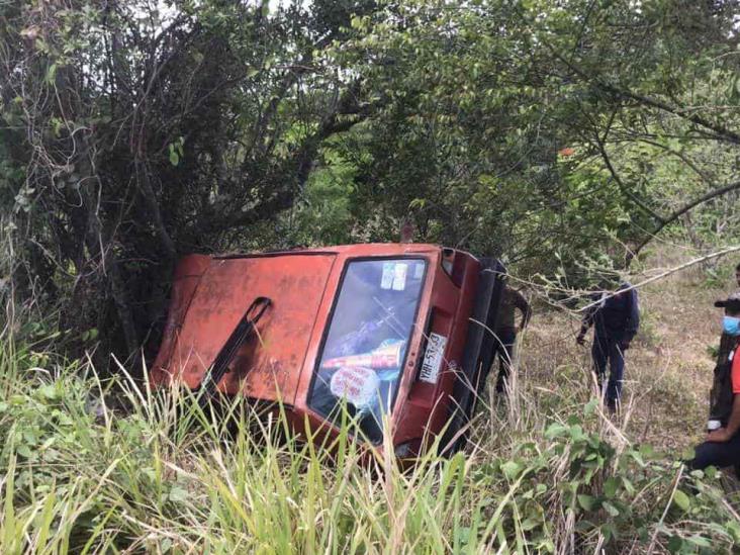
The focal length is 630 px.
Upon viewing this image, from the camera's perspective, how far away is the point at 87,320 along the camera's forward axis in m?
5.81

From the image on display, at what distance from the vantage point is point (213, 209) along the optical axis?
6.85 m

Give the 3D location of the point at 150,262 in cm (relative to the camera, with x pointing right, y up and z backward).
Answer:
(-225, 16, -642)

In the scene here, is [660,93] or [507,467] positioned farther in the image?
[660,93]

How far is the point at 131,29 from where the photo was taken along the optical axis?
5406 millimetres

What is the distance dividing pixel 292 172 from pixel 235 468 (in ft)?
15.3

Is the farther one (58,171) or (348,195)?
(348,195)

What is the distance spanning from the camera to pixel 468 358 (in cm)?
400

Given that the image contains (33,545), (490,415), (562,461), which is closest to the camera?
(33,545)

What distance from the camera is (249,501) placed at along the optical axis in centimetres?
254

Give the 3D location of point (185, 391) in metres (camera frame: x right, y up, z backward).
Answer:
(-1.32, -0.82, -4.48)

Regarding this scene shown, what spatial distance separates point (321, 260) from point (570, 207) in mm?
2512

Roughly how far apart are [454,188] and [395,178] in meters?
1.02

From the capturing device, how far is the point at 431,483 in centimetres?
259

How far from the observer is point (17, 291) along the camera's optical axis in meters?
5.48

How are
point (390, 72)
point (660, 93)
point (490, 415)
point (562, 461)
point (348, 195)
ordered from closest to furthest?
point (562, 461)
point (490, 415)
point (660, 93)
point (390, 72)
point (348, 195)

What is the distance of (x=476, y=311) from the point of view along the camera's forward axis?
414cm

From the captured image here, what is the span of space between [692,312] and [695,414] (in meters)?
5.16

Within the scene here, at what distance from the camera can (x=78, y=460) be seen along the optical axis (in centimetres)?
300

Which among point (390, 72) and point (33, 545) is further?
point (390, 72)

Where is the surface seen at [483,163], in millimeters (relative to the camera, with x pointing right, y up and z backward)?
(1149, 1154, -6324)

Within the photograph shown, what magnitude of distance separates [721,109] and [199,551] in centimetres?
379

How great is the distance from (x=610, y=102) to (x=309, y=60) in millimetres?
3193
